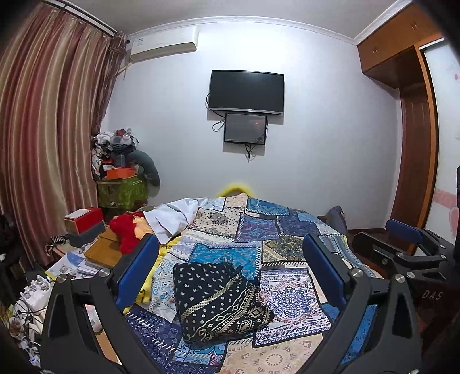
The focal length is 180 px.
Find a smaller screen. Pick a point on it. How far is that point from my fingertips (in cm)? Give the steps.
Where the fingertips would meet: pixel (230, 231), depth ≈ 13.1 cm
Smaller screen: pixel (245, 128), depth ≈ 164.2 cm
Forward = object depth - fingertip depth = 164.2 - 13.1 = 151.1 cm
Right of the fingertips ≈ 14.4 cm
Down from the fingertips ≈ -59.2 cm
Distance = √(forward² + right² + down²) = √(151.1² + 14.4² + (-59.2)²) = 162.9 cm
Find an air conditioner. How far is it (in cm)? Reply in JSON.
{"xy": [164, 43], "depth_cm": 142.7}
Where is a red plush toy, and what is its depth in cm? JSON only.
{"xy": [126, 232], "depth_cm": 63.6}
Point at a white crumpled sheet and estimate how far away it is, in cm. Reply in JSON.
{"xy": [172, 218], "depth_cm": 86.9}
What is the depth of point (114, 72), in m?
1.537
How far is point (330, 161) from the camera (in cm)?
170.3
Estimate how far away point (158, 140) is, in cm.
179.9
